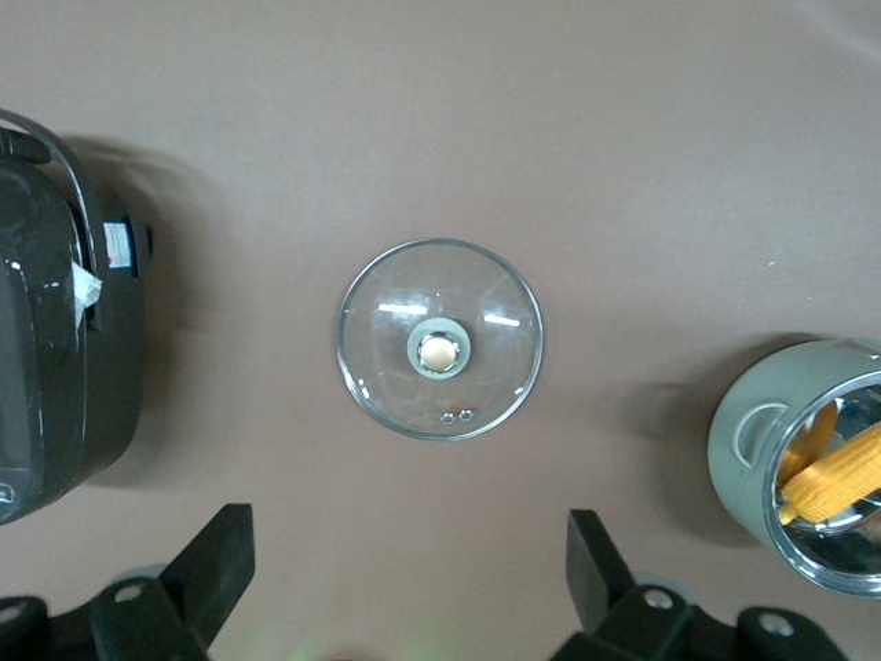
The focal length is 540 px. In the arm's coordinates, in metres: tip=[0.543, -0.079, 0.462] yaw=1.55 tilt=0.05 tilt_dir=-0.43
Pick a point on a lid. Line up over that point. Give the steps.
Lid: pixel (442, 333)
Where the gripper would land: (443, 342)
Offset right in the image: about -0.001 m
Offset up in the image: about 0.007 m
Image right, in the arm's axes = (cos(yaw), sin(yaw)) = (cos(1.55), sin(1.55)) = (0.021, 1.000)
Image up, in the arm's axes = (-sin(yaw), cos(yaw)) = (-1.000, 0.021)
Move = offset right * image right + offset up * image up = -0.001 * (0.021, 1.000) + 0.007 * (-1.000, 0.021) = (-0.007, -0.001) m
Target = tip + move = (0.543, -0.079) + (-0.007, -0.001) = (0.536, -0.080) m
Distance to move = sqrt((-0.007)^2 + (-0.001)^2) = 0.007 m
Already lined up (within 0.02 m)? 0.007 < 0.02, so yes
